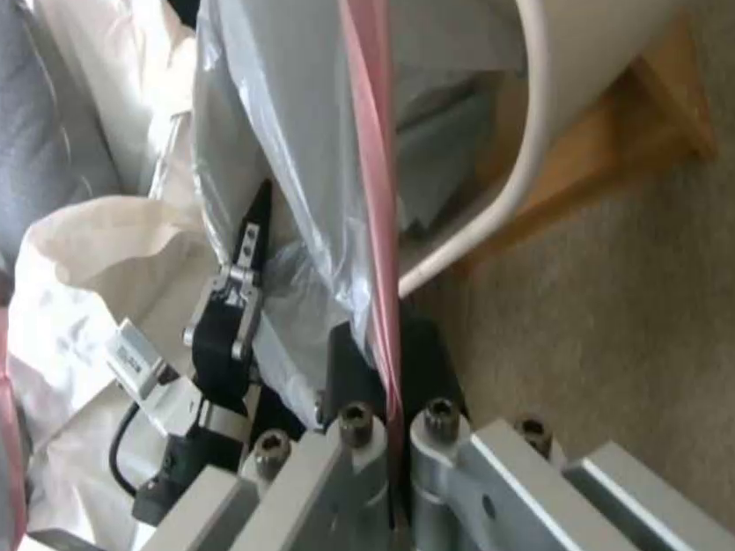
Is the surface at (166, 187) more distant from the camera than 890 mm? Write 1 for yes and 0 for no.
0

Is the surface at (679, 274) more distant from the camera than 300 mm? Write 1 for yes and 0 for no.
1

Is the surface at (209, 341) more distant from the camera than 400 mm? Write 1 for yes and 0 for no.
0

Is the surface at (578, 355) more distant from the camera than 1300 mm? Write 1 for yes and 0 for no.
0

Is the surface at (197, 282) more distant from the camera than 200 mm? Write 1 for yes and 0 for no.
1

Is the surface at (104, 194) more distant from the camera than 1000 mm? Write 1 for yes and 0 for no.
0

